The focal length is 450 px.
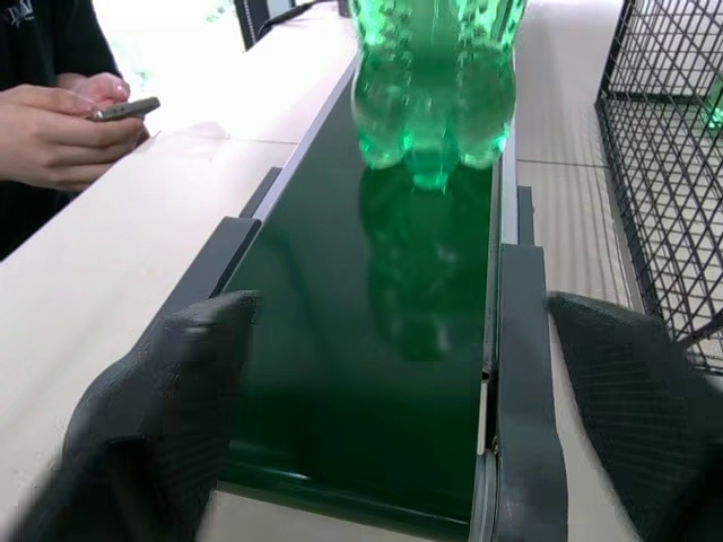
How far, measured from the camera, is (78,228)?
0.289m

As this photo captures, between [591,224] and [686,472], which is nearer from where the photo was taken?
[686,472]

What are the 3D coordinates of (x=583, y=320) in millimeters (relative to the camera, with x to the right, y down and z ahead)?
(44, 10, 89)

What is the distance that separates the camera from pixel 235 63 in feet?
1.518

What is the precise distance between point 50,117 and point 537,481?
1.257 feet

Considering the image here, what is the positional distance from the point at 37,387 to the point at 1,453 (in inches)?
1.24

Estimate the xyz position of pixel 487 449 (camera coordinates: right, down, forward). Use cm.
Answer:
(2.7, 3.9, 9.7)

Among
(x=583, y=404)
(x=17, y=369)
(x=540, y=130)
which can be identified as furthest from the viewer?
(x=540, y=130)

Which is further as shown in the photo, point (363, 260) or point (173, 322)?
point (363, 260)

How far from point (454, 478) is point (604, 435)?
1.23 inches

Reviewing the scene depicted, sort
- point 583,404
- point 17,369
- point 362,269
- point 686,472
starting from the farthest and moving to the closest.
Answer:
point 17,369
point 362,269
point 583,404
point 686,472

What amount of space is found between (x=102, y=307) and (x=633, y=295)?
268 mm

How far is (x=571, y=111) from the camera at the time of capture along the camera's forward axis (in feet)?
1.077

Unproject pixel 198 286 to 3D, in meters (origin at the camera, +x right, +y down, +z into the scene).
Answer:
(-0.050, 0.004, 0.137)

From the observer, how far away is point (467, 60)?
15.2cm

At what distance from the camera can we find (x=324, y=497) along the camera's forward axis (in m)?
0.093

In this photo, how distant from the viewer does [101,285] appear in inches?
9.66

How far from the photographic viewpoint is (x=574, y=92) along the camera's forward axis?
1.146 feet

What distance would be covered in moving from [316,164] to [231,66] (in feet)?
1.123

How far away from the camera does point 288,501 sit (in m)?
0.095

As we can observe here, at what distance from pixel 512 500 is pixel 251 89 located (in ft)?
1.339

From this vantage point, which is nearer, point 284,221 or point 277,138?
point 284,221

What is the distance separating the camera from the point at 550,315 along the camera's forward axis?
0.385ft
